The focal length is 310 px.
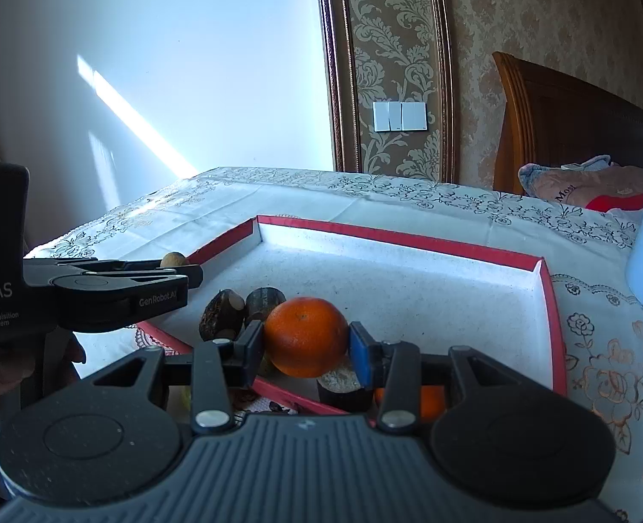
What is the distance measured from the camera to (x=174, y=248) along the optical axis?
1.280 ft

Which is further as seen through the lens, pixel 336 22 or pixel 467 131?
pixel 467 131

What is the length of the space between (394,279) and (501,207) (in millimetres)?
281

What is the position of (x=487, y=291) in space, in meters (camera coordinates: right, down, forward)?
(0.150, 0.028, 0.260)

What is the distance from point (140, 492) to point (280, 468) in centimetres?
2.4

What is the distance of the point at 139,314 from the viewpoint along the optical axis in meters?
0.143

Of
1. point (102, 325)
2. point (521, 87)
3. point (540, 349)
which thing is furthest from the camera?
point (521, 87)

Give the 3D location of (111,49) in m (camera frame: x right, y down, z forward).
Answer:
(-0.644, -0.655, 0.656)

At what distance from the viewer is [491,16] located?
78.0 cm

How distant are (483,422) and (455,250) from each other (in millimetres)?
247

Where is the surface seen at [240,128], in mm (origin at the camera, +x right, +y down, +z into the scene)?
(-236, -394, 862)

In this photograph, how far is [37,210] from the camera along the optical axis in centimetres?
82.5

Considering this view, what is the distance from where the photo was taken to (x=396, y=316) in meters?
0.248

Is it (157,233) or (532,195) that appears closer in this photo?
(157,233)

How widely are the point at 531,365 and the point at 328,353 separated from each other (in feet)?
0.534

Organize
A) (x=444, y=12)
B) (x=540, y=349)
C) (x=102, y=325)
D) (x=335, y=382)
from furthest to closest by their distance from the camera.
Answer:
(x=444, y=12)
(x=540, y=349)
(x=335, y=382)
(x=102, y=325)

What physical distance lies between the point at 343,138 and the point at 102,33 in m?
0.863

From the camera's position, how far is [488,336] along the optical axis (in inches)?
8.48

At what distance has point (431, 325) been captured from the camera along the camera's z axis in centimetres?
23.4

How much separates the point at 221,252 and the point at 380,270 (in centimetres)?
16.8

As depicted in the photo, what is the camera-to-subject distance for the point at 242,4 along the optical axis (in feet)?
2.222

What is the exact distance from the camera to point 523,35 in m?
0.825
